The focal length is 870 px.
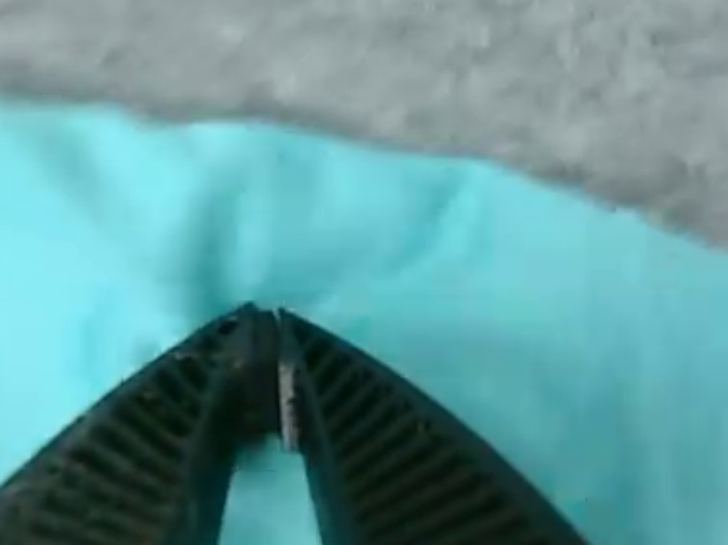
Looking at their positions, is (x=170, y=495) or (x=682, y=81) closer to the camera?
(x=170, y=495)

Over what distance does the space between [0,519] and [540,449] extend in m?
0.080

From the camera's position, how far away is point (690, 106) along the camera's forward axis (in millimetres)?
135

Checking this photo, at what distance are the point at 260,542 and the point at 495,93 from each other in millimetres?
77

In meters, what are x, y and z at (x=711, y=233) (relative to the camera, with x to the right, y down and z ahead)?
(0.055, -0.006, 0.141)

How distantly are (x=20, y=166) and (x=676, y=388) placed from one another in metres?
0.102

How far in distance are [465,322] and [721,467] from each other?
0.047m

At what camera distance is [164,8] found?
0.125m

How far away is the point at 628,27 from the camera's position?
0.432 feet

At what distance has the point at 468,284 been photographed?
129 mm

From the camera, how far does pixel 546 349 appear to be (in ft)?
0.436

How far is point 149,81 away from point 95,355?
41 mm

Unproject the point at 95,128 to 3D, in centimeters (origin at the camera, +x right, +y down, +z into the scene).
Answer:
(-3.8, -2.1, 12.3)

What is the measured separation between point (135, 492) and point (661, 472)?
8.4cm

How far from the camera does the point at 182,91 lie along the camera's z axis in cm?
12.8

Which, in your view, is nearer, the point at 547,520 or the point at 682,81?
the point at 547,520

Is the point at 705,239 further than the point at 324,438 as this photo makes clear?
Yes

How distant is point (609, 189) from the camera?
0.452ft

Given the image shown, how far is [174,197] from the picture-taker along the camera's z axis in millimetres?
122

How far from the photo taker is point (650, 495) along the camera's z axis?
5.54 inches

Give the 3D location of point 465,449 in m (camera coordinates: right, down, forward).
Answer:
(0.011, 0.020, 0.102)
